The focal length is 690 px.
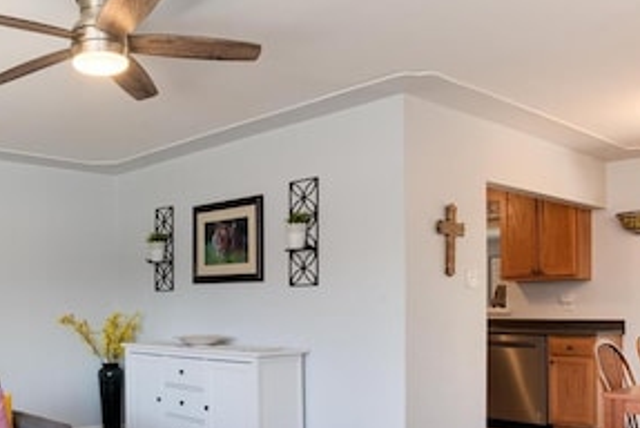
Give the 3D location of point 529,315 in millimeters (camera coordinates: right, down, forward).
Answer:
(1904, 992, 7004)

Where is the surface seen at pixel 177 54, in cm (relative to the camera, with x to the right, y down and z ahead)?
(-55, -60, 268)

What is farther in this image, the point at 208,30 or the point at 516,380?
the point at 516,380

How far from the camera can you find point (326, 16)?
10.2 ft

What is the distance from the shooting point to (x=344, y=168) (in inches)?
178

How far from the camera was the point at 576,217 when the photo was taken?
654 centimetres

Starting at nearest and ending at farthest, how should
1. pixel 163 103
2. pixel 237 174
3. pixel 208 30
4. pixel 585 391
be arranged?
1. pixel 208 30
2. pixel 163 103
3. pixel 237 174
4. pixel 585 391

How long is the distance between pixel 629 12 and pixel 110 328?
4.08 metres

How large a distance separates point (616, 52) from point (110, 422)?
429cm

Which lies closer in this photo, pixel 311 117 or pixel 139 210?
pixel 311 117

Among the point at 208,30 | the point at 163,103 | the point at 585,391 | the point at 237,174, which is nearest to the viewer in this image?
the point at 208,30

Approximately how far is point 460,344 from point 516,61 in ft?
5.63

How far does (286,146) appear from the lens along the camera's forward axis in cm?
485

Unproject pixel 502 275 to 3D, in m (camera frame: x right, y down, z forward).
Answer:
(1.61, 0.60, 6.81)

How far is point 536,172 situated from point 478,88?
1.46 metres

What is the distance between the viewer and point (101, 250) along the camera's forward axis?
19.6 feet

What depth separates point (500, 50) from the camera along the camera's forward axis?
12.1 ft

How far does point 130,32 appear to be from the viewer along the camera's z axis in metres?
2.56

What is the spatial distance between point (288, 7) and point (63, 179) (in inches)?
136

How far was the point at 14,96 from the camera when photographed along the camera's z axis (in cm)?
385

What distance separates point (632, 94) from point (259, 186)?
225 centimetres

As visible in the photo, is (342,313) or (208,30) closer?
(208,30)

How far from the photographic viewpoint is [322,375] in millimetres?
4479
